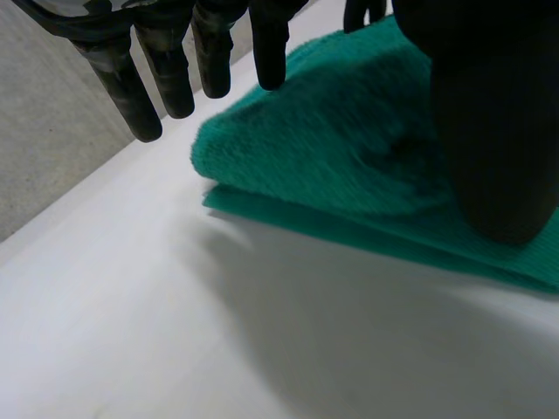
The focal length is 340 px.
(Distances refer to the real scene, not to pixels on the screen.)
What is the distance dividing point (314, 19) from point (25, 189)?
546 mm

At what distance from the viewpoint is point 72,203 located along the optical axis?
46.5 cm

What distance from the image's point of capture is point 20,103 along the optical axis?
511 millimetres

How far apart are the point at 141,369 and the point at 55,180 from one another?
1.643ft

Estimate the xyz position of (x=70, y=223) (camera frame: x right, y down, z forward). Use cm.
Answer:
(-24.0, 1.2, 38.8)

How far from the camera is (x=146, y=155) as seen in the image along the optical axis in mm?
446

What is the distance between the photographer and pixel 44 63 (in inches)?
20.34

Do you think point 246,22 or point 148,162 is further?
point 246,22

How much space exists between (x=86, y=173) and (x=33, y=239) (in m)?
0.184

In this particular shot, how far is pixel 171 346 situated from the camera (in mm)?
181

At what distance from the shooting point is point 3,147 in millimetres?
510

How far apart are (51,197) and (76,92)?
175mm

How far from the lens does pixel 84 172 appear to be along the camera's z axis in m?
0.577

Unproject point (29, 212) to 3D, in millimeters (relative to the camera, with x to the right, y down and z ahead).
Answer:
(-403, 0, 545)

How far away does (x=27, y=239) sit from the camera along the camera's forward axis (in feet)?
1.469

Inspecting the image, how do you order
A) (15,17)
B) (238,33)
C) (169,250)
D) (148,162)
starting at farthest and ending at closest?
(238,33), (15,17), (148,162), (169,250)

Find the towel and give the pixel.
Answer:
[349,148]

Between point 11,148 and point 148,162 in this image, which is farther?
point 11,148
